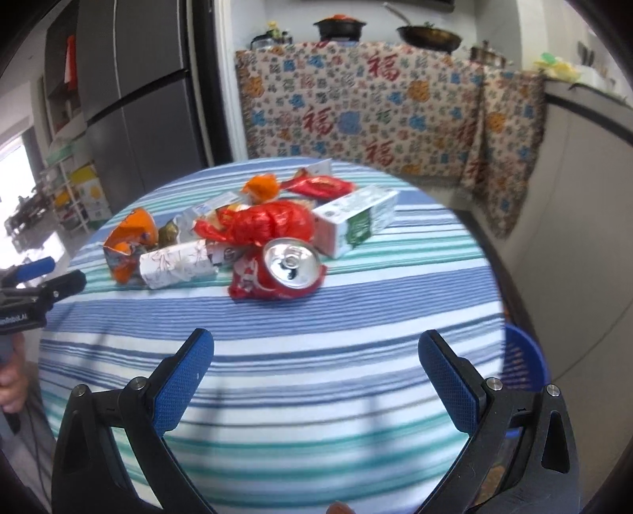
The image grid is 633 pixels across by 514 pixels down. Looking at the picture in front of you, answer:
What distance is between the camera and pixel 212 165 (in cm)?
95.2

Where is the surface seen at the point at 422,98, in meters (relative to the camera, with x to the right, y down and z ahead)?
(0.409, -0.618, 0.704)

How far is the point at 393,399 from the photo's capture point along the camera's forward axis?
0.496ft

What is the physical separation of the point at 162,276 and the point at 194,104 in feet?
3.022

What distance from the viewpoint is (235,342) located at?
19.2 centimetres

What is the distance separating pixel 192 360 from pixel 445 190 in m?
1.161

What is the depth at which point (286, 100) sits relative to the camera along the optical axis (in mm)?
786

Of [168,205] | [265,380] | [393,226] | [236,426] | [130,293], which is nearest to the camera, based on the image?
[236,426]

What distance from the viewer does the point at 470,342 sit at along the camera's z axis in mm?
178

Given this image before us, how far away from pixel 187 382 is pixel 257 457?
0.301ft

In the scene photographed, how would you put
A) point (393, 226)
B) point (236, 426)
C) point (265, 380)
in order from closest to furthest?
point (236, 426), point (265, 380), point (393, 226)

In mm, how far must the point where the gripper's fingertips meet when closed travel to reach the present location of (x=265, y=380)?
75

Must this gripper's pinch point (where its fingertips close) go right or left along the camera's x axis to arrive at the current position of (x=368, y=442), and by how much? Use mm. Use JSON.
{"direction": "right", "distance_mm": 35}

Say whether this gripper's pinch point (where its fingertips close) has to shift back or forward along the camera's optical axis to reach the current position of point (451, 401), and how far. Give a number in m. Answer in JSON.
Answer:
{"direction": "back", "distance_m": 0.058}

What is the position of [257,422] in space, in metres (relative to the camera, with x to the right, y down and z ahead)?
(-0.040, 0.113, 0.141)

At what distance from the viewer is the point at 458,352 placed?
17.4 centimetres

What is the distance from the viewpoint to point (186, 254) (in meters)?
0.218

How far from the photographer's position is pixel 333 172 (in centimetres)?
47.1

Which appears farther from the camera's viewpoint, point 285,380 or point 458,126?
point 458,126

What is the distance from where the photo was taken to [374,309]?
216 mm

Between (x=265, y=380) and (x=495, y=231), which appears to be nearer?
(x=265, y=380)

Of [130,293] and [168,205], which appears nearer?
[130,293]

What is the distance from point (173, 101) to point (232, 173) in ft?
2.286

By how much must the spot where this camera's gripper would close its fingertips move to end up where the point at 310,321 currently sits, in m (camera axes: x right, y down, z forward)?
(-0.004, 0.016, 0.080)

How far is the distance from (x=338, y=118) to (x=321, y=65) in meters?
0.229

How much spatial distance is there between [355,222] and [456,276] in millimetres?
131

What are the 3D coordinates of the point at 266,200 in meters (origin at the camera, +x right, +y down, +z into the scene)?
(-0.064, -0.081, 0.312)
